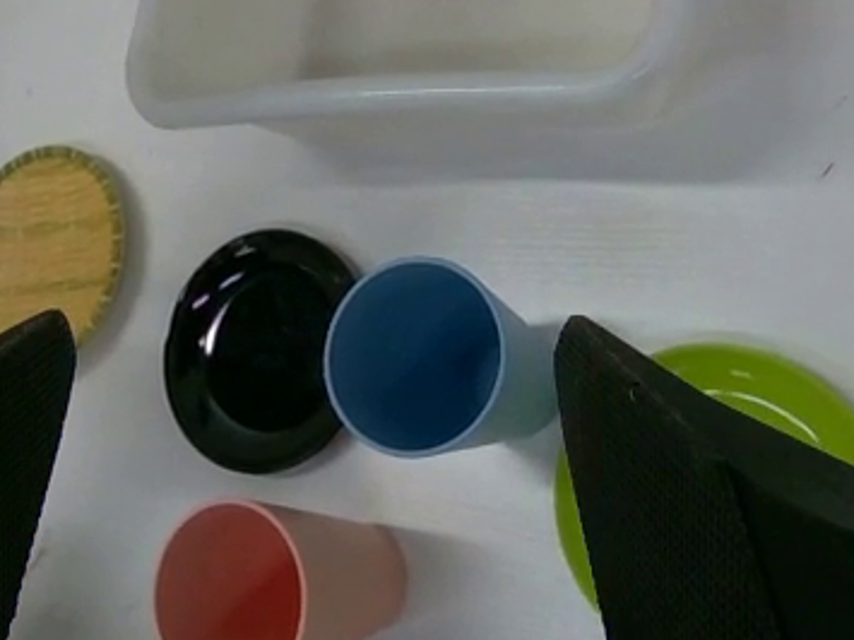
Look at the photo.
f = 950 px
Query: Against the blue cup @ (436,369), is the pink cup @ (270,590) positioned right or left in this shot?
Result: Left.
Query: Should the pink cup @ (270,590) go down or up in the frame in order to reach the blue cup @ (436,369)?
Result: Up.
